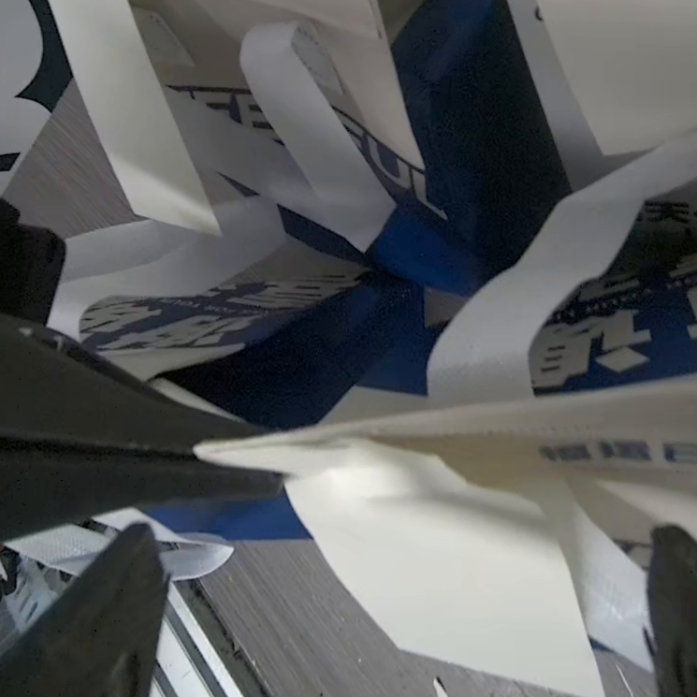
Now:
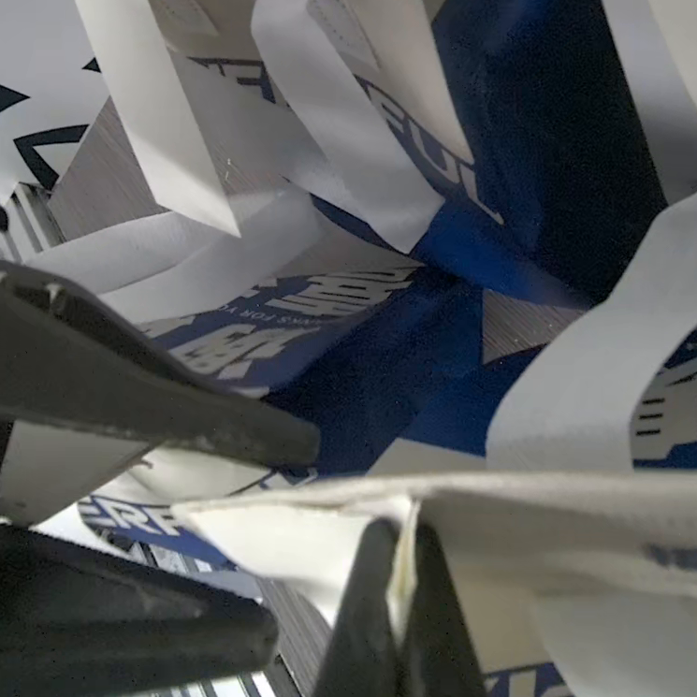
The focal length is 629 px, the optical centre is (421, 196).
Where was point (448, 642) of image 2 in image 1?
on the gripper
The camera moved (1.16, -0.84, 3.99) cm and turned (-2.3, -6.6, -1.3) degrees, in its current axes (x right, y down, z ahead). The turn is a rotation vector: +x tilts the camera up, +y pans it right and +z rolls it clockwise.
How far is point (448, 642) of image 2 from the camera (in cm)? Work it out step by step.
Match in image 1: it moves with the camera, so can't triangulate
Depth ≈ 6.9 cm
